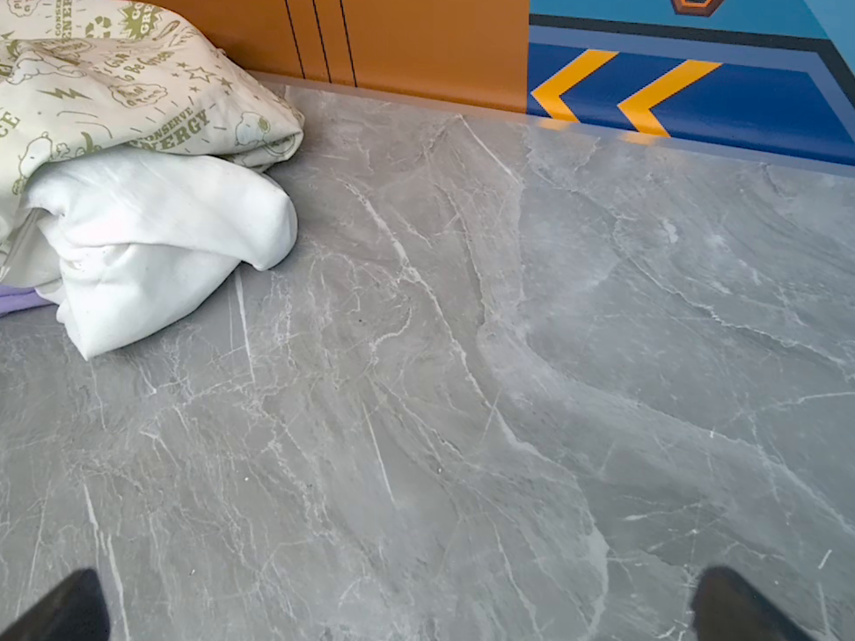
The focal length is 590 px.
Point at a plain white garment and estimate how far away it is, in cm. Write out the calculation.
Pixel: (147, 226)
Opposite edges: (33, 285), (245, 168)
Size in pixels = √((245 − 33)² + (285 − 168)²) = 242 px
True size ≈ 17.1 cm
Depth = focal length × true size ÷ size in pixels = 590 × 17.1 ÷ 242 = 41.7 cm
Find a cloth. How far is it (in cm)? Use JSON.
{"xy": [29, 83], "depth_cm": 41.2}
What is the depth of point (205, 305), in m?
0.46
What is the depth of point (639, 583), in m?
0.29
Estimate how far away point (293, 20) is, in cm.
67.0
